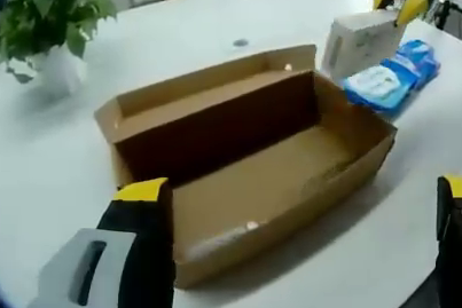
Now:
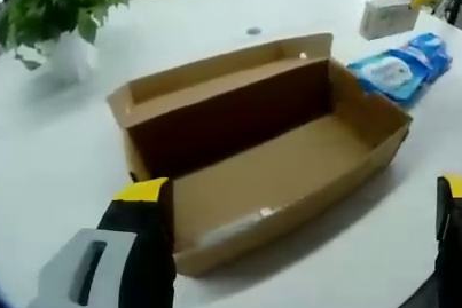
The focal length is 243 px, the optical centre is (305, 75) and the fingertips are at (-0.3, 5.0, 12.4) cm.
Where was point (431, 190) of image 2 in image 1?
[419, 198]
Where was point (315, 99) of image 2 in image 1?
[302, 110]
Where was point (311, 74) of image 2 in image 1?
[296, 86]
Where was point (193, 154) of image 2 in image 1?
[181, 167]
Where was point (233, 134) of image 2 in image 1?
[220, 147]
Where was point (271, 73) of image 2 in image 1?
[258, 86]
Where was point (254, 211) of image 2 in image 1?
[241, 224]
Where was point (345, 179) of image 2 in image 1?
[333, 189]
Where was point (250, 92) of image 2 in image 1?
[238, 104]
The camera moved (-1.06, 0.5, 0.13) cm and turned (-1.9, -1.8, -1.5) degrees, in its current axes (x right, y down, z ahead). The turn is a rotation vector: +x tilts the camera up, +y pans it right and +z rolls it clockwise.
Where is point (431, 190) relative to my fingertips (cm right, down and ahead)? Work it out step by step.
Match in image 1: (419, 198)
Lens distortion: too large to triangulate
Estimated depth ≈ 26.8 cm
Right of the camera ≈ 17.0 cm
Down from the camera ≈ 15.6 cm
From the fingertips = (right, down, depth) − fingertips = (17.0, 15.6, 26.8) − (-0.3, 5.0, 12.4) = (17.3, 10.6, 14.4) cm
Would closing now pinch that exact spot? no
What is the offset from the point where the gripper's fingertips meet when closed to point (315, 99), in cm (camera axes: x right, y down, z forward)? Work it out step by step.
Match in image 1: (302, 110)
Lens distortion: small
With the camera's turn undone = (302, 110) rotated by (1.9, 1.8, 1.5) degrees = (309, 102)
Parallax in x = 309 − 315 = -6 px, too small to triangulate
Estimated depth ≈ 36.6 cm
Right of the camera = (x − centre x) × depth ÷ focal length = (315 − 305) × 36.6 ÷ 243 = 1.5 cm
Down from the camera = (y − centre y) × depth ÷ focal length = (99 − 75) × 36.6 ÷ 243 = 3.6 cm
From the fingertips = (right, down, depth) − fingertips = (1.5, 3.6, 36.6) − (-0.3, 5.0, 12.4) = (1.8, -1.4, 24.2) cm
Would closing now pinch that exact spot? no
